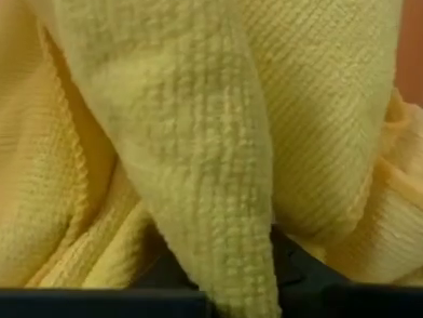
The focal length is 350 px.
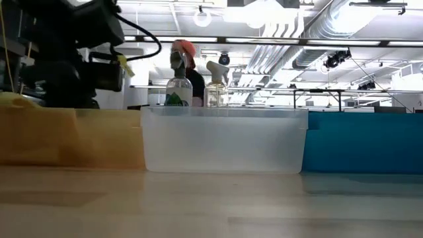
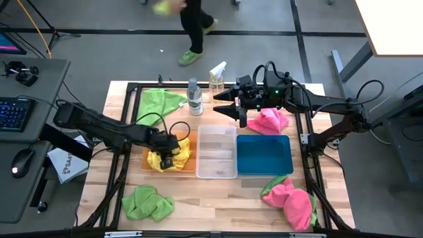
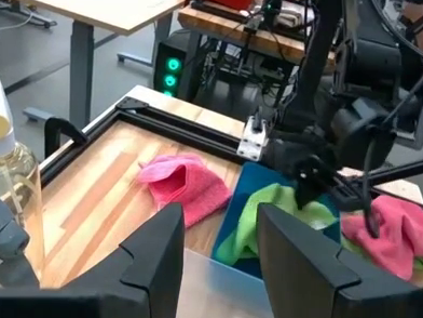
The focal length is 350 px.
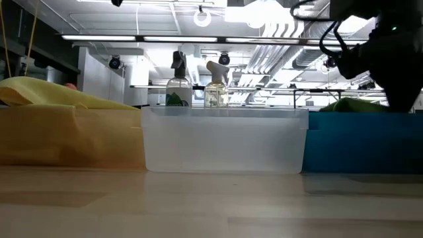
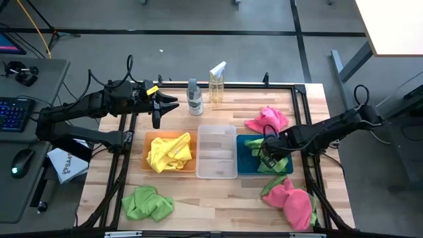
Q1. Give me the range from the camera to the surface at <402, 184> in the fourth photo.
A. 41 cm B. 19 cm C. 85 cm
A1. C. 85 cm

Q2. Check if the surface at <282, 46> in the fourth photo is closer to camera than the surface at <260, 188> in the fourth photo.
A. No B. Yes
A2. A. No

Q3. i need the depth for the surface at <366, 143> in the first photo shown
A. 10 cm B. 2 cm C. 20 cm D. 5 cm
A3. A. 10 cm

